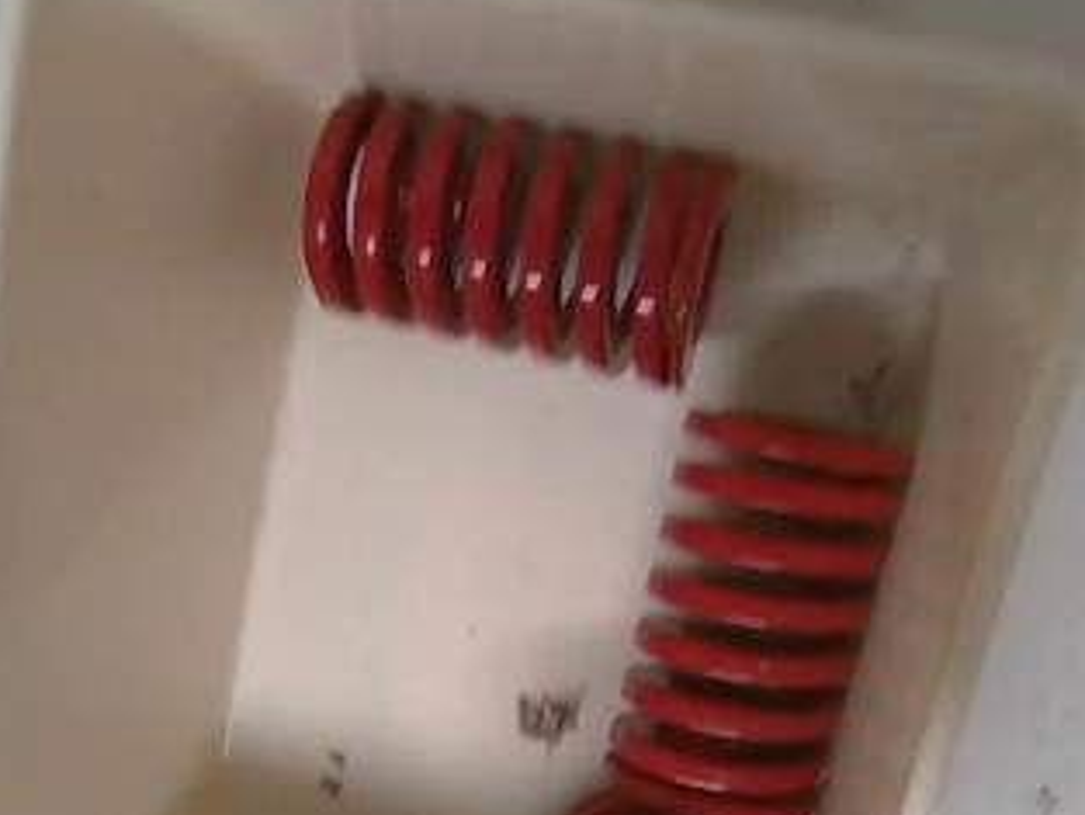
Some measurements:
### Ignore everything else; how wide is the spring at 563,244? A rough figure will do.
1 inch

### How distant is the spring at 563,244 from the white tray at 272,549? A rough figure will do.
3 inches

### Find the depth of the spring at 563,244. A rough figure will do.
7 inches

